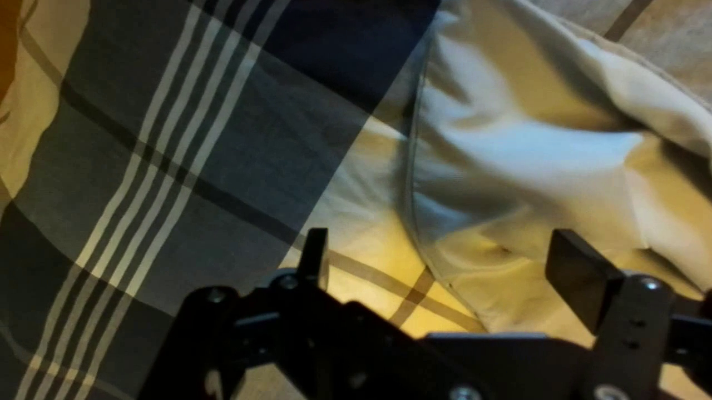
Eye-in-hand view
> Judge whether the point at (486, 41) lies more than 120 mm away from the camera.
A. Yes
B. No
A
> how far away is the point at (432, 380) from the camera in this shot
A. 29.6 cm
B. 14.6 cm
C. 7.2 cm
C
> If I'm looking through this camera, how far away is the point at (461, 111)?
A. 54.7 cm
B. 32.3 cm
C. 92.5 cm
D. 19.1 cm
D
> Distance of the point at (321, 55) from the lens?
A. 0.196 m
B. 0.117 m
A
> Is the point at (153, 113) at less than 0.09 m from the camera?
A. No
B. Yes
A
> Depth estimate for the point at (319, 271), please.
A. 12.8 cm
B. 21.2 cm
A
